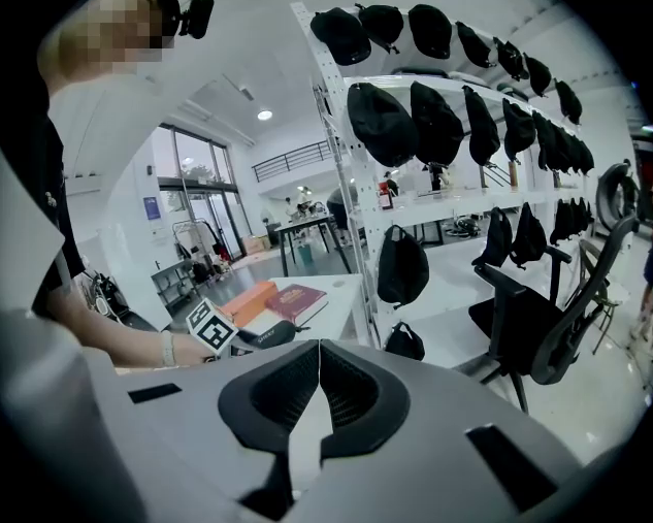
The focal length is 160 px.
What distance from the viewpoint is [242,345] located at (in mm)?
286

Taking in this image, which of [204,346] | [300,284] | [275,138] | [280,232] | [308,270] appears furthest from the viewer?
[275,138]

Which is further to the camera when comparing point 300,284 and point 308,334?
point 300,284

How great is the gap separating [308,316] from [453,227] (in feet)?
9.651

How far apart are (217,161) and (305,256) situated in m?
4.593

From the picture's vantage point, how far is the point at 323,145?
4.592m

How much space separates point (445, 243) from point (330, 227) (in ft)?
5.308

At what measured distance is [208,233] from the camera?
2.972 metres

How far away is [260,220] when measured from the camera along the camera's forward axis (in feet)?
17.007

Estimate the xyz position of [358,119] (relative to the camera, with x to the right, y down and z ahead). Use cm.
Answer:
(7.7, -33.7, 29.0)

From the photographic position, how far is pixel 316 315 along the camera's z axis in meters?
0.520

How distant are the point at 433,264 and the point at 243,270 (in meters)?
3.525

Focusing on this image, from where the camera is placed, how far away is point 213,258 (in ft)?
9.920

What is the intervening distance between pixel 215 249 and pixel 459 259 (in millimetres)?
4141

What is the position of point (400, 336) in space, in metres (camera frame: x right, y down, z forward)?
(0.280, 0.284, 0.525)

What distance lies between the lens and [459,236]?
1.964 metres

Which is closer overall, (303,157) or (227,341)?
(227,341)

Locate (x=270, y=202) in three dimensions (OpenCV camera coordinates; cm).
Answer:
(-201.7, -214.0, 528.8)

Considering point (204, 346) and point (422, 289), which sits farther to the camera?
point (422, 289)

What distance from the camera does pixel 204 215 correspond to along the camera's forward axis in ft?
11.113

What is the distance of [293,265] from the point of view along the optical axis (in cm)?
272.1

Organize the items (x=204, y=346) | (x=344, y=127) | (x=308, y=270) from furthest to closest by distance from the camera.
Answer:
(x=308, y=270), (x=344, y=127), (x=204, y=346)

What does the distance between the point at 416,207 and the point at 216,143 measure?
632.4 cm
